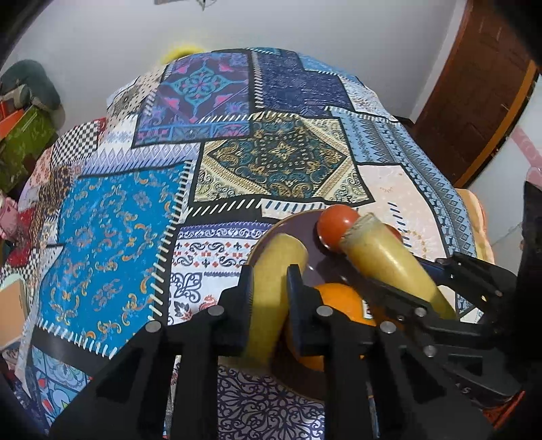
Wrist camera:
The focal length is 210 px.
In three-dimensional space, how far apart are pixel (419, 220) and the slimmer banana @ (279, 267)? Use inches. Tell me briefly.
9.0 in
From the camera's point of view, is pixel (248, 205) or the slimmer banana @ (279, 267) farther away? Tell me briefly.
Pixel (248, 205), it's more distant.
What distance separates pixel (353, 167) from the camera? Use inches. Tell me briefly.
I'd estimate 11.7 in.
Pixel (186, 55) vs pixel (419, 220): is the first one nearer the camera? Reply YES or NO.
NO
Which is at a greater distance from the camera, pixel (230, 381) or pixel (203, 151)? Tell me briefly.
Pixel (203, 151) is deeper.
